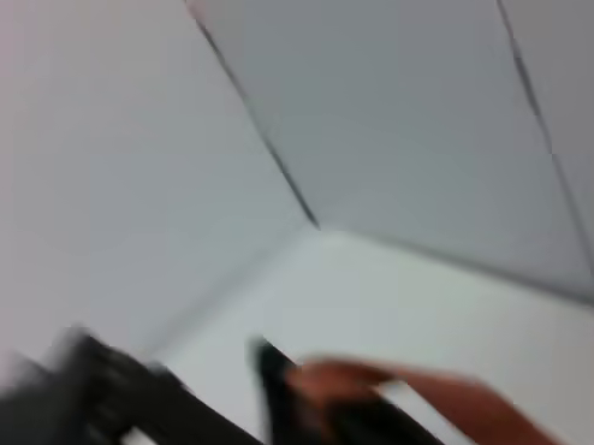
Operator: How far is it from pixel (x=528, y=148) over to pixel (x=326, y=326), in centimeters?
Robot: 27.7 cm
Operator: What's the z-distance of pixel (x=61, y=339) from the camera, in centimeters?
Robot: Pixel (x=61, y=339) sits about 78.2 cm away.
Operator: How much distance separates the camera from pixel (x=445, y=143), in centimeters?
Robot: About 59.2 cm from the camera.
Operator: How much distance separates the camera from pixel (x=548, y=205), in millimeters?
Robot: Maybe 543 mm.
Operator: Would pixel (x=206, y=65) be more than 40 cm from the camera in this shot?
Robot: Yes
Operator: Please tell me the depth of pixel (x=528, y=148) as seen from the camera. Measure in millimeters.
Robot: Maybe 521 mm.
